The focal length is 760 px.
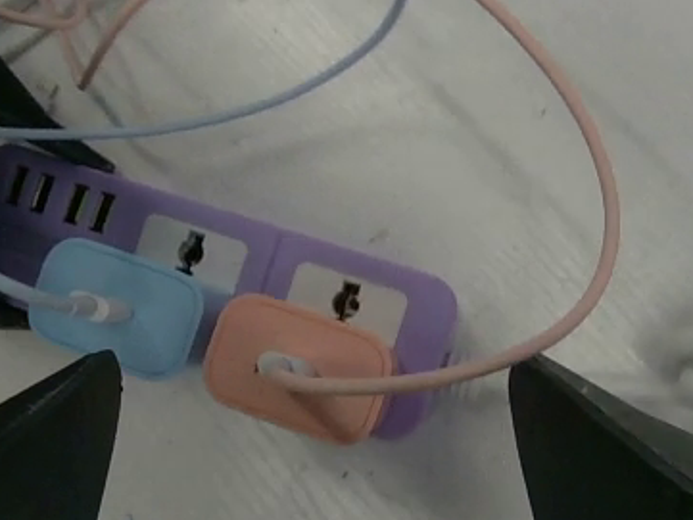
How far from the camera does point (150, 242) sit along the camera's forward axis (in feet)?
0.739

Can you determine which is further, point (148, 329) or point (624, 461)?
point (148, 329)

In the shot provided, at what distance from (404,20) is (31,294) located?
0.491ft

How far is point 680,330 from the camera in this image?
0.230m

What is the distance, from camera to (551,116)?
24.3 centimetres

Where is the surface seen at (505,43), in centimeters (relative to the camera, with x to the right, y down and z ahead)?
(5.1, -7.0, 24.8)

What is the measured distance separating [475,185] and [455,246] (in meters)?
0.021

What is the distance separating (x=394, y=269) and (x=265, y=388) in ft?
0.176

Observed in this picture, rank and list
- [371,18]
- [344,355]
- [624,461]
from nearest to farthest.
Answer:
1. [624,461]
2. [344,355]
3. [371,18]

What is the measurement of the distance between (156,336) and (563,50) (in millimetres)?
157

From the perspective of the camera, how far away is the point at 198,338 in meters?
0.180

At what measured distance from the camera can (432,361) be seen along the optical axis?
0.201 meters

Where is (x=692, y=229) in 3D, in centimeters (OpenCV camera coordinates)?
(10.5, -0.9, 23.2)

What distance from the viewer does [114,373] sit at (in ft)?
0.479

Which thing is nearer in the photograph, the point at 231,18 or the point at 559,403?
the point at 559,403

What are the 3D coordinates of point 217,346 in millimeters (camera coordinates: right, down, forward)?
(-30, 20, 176)

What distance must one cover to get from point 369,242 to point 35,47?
0.472 feet

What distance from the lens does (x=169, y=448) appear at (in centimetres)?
25.1

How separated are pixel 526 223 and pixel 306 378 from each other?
103 millimetres

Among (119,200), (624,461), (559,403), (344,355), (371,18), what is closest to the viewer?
(624,461)

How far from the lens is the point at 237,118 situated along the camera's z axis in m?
0.259

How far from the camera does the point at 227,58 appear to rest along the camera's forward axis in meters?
0.262

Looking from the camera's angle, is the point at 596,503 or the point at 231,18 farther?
the point at 231,18
